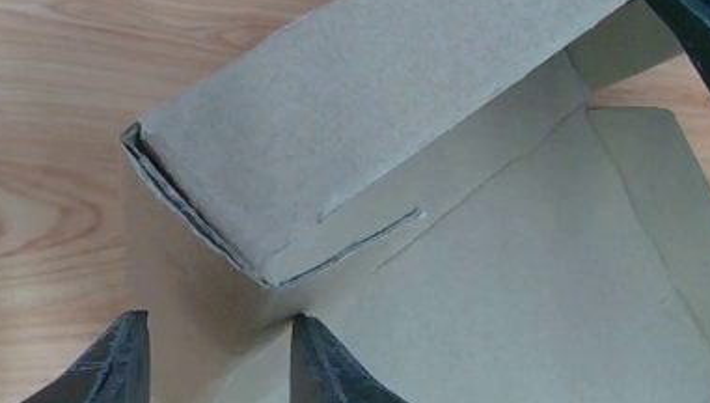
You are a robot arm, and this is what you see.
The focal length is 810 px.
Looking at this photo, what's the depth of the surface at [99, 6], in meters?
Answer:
Roughly 0.239 m.
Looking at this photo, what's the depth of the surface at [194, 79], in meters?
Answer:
Roughly 0.252 m.
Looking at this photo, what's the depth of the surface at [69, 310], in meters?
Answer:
Roughly 0.224 m.
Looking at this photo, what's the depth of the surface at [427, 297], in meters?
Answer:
Roughly 0.285 m.
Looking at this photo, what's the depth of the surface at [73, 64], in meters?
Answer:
Roughly 0.232 m.
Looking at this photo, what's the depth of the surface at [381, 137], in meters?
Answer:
Roughly 0.129 m.
